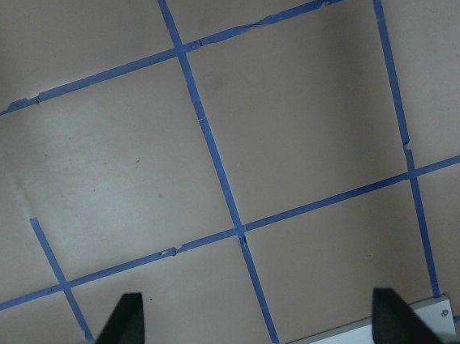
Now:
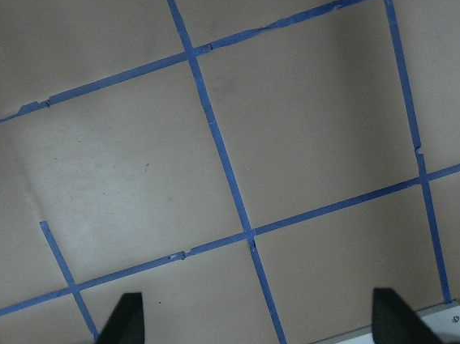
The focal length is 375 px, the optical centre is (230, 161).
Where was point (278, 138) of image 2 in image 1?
[268, 134]
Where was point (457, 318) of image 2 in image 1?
[445, 312]
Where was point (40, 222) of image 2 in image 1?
[31, 220]
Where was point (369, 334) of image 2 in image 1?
[362, 330]
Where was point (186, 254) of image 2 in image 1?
[177, 250]
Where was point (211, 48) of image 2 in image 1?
[200, 44]
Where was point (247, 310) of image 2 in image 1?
[239, 306]
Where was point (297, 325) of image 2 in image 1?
[288, 320]
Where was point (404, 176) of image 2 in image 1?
[393, 172]
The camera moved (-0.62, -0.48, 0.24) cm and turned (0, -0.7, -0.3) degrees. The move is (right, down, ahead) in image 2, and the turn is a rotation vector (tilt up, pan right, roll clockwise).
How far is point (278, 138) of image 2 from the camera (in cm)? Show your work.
In image 1: (268, 134)
Lens distortion: small
Without the rotation = (268, 134) rotated by (0, 0.7, 0.3) degrees = (273, 134)
Shift in x = 273 − 278 = -5 px, too small to triangulate
Depth ≈ 46.6 cm
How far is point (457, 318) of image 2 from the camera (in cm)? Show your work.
In image 1: (445, 312)
Lens distortion: small
Without the rotation = (445, 312) rotated by (0, 0.7, 0.3) degrees = (450, 314)
Shift in x = 450 − 457 = -7 px, too small to triangulate
Depth ≈ 53.2 cm
